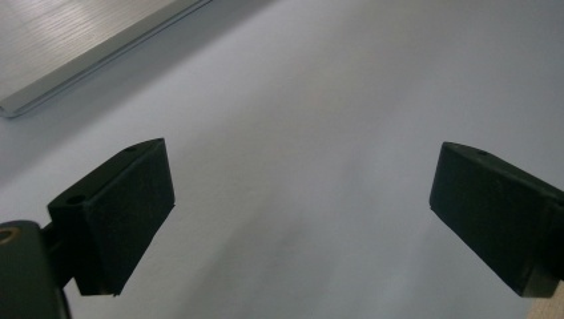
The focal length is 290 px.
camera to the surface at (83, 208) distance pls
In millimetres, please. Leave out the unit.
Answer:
63
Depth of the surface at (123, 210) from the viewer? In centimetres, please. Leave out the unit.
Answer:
7.4
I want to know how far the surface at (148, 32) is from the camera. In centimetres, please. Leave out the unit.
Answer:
20.9
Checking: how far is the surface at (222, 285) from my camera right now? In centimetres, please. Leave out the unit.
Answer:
12.5
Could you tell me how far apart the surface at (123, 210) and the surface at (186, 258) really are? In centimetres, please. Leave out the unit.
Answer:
6.5
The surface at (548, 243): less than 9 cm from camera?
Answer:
yes
